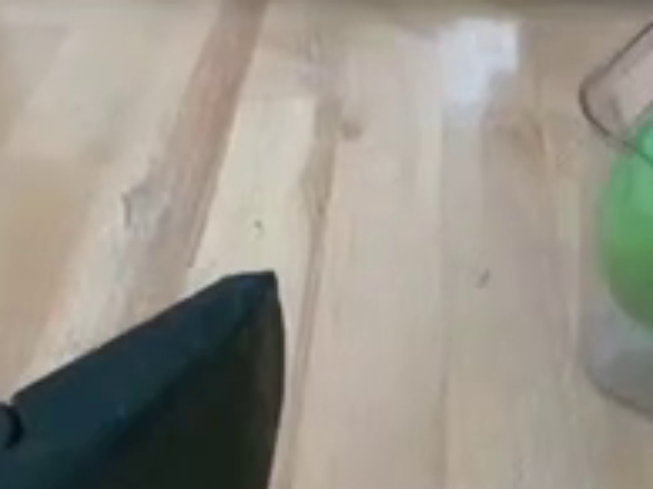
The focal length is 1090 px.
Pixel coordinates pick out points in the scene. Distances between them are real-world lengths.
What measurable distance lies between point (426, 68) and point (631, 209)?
23.0cm

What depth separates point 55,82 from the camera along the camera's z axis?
535 mm

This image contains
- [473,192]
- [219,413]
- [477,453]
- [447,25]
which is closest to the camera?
[219,413]

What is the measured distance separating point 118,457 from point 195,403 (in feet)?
0.038

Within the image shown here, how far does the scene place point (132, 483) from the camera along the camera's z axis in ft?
0.252

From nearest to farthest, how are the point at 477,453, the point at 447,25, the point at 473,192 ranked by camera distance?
the point at 477,453 < the point at 473,192 < the point at 447,25

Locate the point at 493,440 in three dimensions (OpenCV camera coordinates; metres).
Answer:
(0.056, 0.064, 0.357)

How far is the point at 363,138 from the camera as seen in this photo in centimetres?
49.5

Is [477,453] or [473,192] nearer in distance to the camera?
[477,453]

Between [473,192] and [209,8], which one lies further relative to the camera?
[209,8]

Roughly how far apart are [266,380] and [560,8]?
20.99 inches

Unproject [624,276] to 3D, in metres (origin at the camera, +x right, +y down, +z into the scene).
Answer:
(0.097, 0.011, 0.342)

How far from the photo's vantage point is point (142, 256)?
1.422ft

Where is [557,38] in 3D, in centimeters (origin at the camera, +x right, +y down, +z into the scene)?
(12.6, -11.1, 56.8)

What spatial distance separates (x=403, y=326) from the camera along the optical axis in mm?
400

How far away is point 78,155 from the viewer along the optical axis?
486 mm

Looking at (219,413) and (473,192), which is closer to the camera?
(219,413)

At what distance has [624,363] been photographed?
379 millimetres

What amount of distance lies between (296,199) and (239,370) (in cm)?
36.7

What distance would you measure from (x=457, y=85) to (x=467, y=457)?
9.11 inches

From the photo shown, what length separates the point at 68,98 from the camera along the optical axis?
52.1 cm

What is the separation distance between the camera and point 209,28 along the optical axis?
0.577 meters

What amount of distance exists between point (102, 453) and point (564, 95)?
0.475 metres
